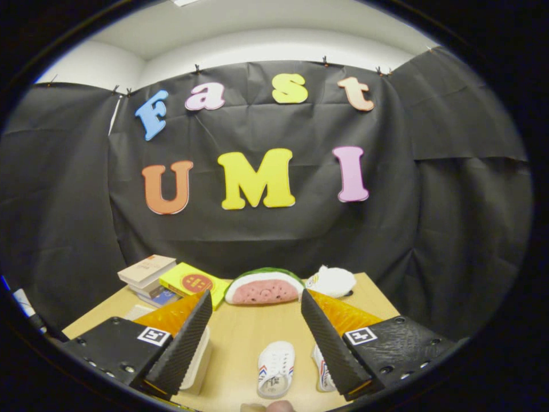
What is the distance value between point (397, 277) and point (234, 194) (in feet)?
3.760

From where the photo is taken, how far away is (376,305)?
1.604 feet

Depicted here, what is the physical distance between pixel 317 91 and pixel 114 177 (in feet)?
4.454

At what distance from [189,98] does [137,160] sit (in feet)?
1.794

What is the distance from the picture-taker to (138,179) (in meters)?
0.894

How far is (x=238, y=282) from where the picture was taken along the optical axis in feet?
1.962

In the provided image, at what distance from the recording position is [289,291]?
580 mm

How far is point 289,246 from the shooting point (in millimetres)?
880

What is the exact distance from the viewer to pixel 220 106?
839 millimetres

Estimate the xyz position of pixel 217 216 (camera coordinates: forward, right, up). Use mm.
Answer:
(891, -283, -60)

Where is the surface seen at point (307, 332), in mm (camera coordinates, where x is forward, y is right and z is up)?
(422, 110, -435)

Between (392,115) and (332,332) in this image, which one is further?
(392,115)

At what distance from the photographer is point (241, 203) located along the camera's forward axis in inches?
34.83

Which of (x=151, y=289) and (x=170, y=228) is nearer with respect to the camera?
(x=151, y=289)

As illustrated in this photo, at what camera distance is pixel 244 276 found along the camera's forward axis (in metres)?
0.616

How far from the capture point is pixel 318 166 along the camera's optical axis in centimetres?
85.4

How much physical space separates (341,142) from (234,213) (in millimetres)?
678

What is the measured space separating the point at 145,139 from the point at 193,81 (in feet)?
1.772

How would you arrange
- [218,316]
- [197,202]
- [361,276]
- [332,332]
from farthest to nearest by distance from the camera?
[197,202] → [361,276] → [218,316] → [332,332]

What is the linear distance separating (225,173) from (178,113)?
563 mm

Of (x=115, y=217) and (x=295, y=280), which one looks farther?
(x=115, y=217)

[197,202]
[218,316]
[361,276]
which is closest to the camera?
[218,316]

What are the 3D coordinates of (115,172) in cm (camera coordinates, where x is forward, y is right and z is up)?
(81.8, -100.2, 25.5)
